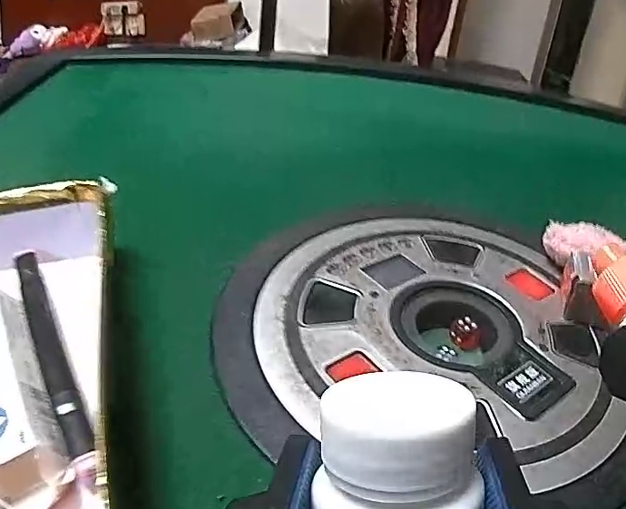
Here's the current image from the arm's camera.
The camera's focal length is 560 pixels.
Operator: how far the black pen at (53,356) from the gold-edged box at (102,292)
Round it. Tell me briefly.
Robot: Approximately 0.03 metres.
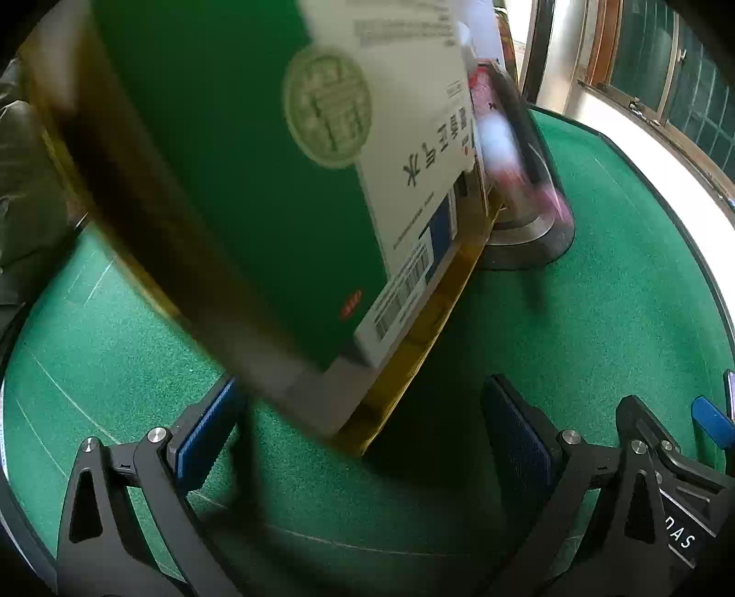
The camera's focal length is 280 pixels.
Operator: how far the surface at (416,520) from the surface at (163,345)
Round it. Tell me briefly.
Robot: Approximately 0.14 metres.
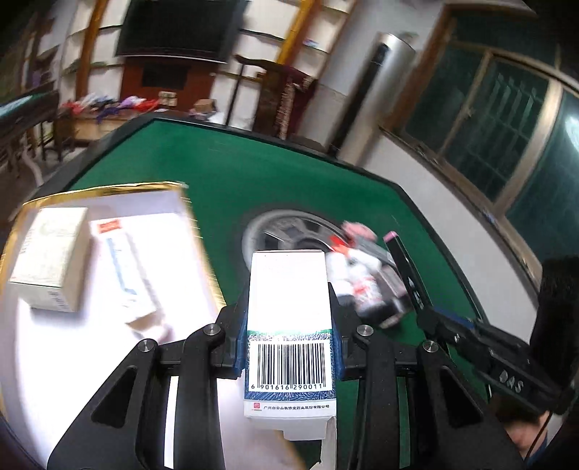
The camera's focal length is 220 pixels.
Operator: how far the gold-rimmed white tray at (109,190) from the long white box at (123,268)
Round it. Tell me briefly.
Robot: Approximately 0.11 metres.
